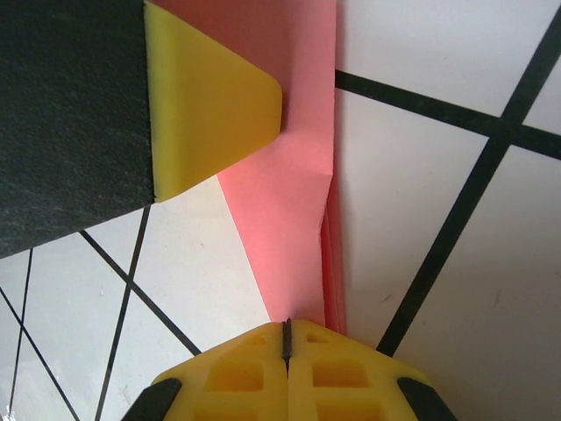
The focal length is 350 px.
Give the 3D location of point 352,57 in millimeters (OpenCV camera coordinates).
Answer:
(17, -38, 83)

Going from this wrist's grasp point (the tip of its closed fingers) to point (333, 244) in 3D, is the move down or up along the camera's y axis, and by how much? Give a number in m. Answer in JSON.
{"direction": "up", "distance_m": 0.027}

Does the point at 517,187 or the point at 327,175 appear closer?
the point at 517,187

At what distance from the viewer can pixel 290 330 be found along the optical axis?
83 millimetres

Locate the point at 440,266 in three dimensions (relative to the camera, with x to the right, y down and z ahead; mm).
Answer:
(34, 11, 74)

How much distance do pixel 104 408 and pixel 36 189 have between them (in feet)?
0.493

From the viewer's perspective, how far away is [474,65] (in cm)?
6.8

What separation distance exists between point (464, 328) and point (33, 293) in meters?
0.239

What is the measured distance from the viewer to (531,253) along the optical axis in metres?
0.065

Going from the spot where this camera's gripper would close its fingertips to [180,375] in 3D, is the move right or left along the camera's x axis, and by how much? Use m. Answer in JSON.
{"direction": "left", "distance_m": 0.021}

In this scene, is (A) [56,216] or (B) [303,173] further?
(B) [303,173]

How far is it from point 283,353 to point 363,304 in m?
0.025

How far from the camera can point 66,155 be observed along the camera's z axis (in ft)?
0.200

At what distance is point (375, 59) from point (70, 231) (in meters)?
0.075

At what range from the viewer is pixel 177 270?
127 millimetres

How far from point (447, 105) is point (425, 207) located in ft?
0.071

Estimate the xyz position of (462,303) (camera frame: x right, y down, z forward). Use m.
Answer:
(0.038, 0.019, 0.072)

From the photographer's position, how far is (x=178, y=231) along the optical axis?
0.411 feet

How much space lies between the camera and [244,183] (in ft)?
0.336

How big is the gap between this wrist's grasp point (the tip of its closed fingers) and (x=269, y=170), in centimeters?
4.7

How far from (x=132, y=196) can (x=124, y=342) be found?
0.369 feet

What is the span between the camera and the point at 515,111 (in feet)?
0.212

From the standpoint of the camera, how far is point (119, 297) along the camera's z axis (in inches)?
5.99

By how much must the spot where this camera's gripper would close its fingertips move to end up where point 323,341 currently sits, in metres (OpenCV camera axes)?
(0.008, -0.006, -0.015)
